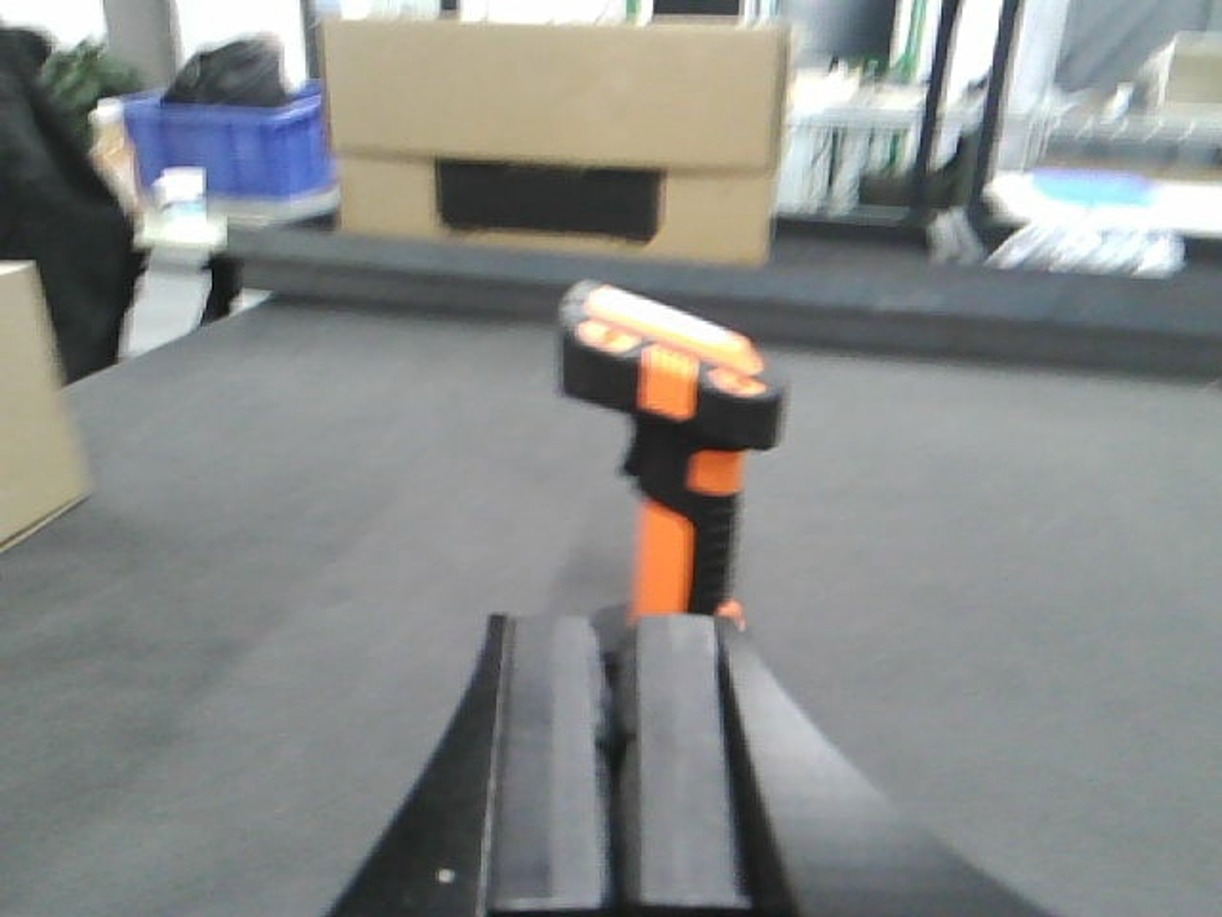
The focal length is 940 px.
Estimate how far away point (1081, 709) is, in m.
0.44
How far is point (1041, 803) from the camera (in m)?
0.39
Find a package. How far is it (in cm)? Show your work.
Position in the image: (587, 138)
Edge pixels: (330, 116), (778, 146)
Size in the image = √((778 - 330)² + (146 - 116)²) = 449 px
Actual size ≈ 49.0 cm
Distance from the camera = focal length × actual size / size in the image = 940 × 49.0 / 449 = 102.6 cm
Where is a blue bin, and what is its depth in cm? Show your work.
Position in the image: (270, 153)
Edge pixels: (227, 105), (232, 197)
Size in the image = √((232 - 227)² + (197 - 105)²) = 92 px
Actual size ≈ 17.9 cm
Distance from the camera = focal length × actual size / size in the image = 940 × 17.9 / 92 = 182.9 cm
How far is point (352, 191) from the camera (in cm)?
108.0
